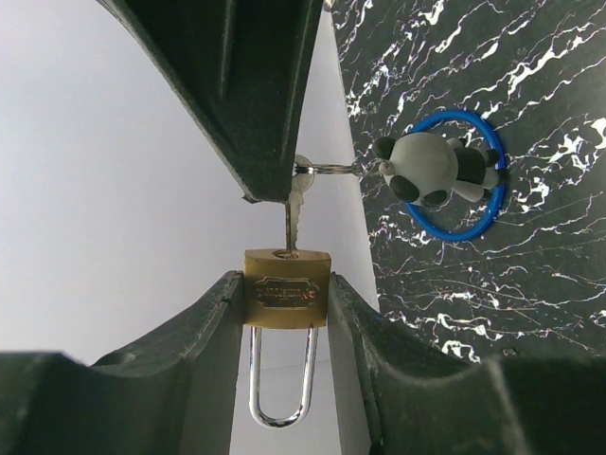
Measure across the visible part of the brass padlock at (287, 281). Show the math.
Real span ≈ 2.6 cm
Endpoints: (287, 250), (287, 328)
Apparent span = 328 - 250 = 78 px
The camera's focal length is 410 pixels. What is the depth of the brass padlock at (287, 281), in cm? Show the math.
Depth = focal length × real span / apparent span = 410 × 2.6 / 78 = 13.7 cm
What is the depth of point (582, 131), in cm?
39.1
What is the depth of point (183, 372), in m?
0.066
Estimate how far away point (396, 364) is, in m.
0.068
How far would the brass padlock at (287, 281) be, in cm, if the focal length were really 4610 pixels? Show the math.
Depth = focal length × real span / apparent span = 4610 × 2.6 / 78 = 153.7 cm
